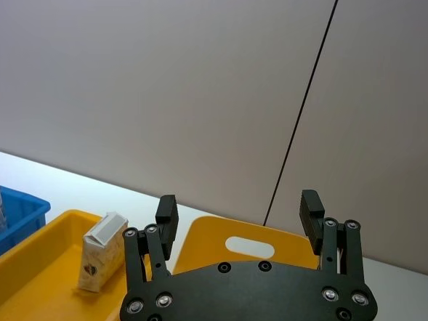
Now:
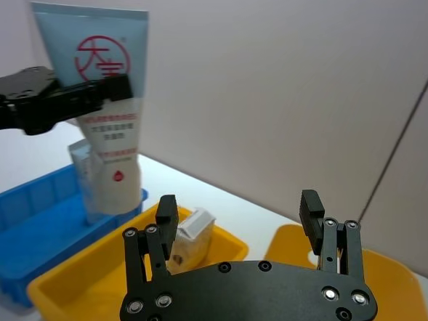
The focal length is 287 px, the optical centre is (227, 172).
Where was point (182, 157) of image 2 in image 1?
[85, 161]
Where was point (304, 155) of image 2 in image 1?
[212, 148]
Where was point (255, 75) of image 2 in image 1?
[157, 72]
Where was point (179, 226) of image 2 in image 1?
[87, 234]
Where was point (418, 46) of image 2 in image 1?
[299, 48]
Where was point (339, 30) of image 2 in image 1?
[233, 30]
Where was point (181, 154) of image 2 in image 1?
[84, 157]
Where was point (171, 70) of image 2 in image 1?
[62, 65]
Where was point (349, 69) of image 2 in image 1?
[245, 66]
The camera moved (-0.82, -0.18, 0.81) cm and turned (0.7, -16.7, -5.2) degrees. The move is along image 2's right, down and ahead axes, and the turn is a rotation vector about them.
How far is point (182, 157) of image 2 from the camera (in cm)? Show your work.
Match in image 1: (85, 161)
Lens distortion: small
Corrected for the turn = (85, 161) rotated by (-0.7, 16.7, 5.2) degrees = (180, 157)
Disparity in x = 180 - 182 = -2 px, too small to triangulate
Depth by eye: about 73.5 cm
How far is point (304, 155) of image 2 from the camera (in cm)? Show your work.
Match in image 1: (212, 148)
Lens distortion: small
Corrected for the turn = (212, 148) rotated by (-0.7, 16.7, 5.2) degrees = (299, 153)
Disparity in x = 299 - 304 = -5 px, too small to triangulate
Depth by eye: about 57.5 cm
